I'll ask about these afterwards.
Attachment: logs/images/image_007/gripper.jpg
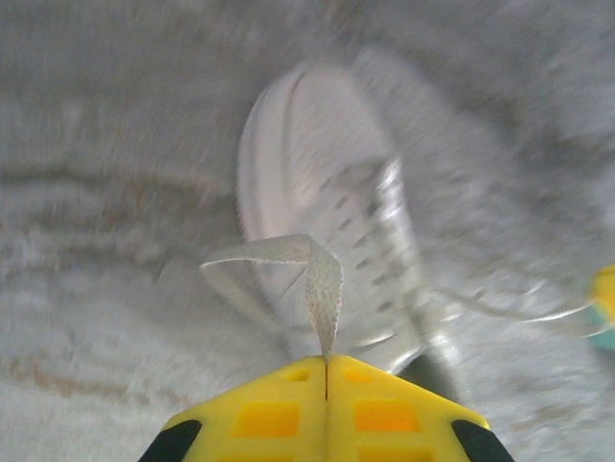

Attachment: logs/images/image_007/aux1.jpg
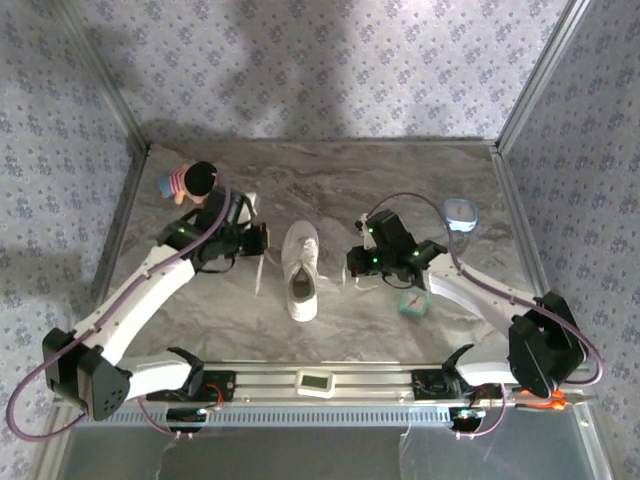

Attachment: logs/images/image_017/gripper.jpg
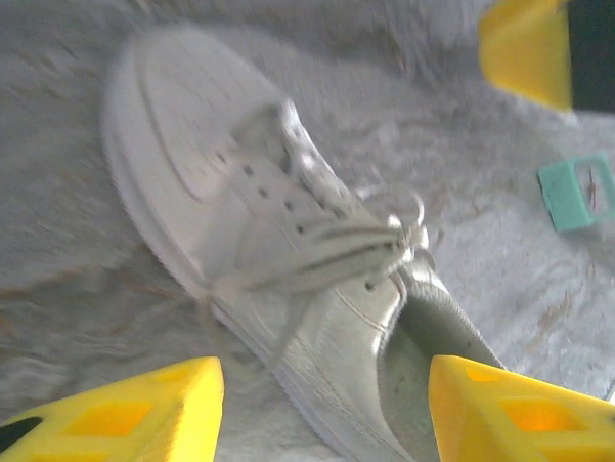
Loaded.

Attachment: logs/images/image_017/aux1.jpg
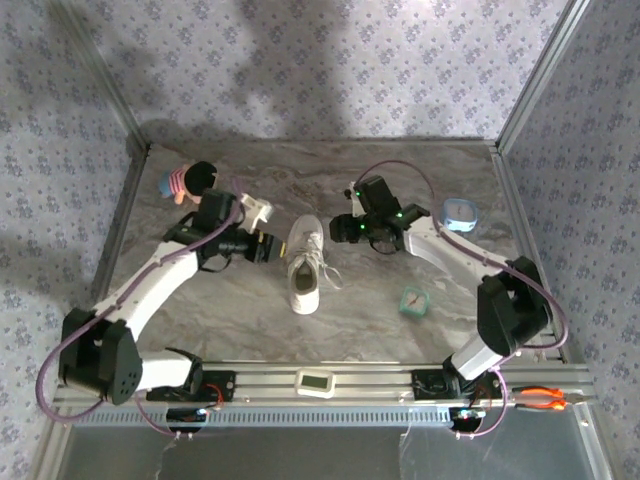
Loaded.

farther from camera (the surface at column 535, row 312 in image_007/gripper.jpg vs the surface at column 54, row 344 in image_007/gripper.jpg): the surface at column 535, row 312 in image_007/gripper.jpg
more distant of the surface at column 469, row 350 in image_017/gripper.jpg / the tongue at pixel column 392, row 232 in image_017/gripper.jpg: the surface at column 469, row 350 in image_017/gripper.jpg
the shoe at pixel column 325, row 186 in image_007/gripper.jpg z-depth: 23.4 cm
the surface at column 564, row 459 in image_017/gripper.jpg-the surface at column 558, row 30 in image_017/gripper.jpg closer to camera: the surface at column 564, row 459 in image_017/gripper.jpg
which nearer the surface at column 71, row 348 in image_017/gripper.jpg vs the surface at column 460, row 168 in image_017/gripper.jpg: the surface at column 71, row 348 in image_017/gripper.jpg
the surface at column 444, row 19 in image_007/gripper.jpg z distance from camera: 35.1 cm
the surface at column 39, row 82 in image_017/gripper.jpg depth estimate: 22.5 cm
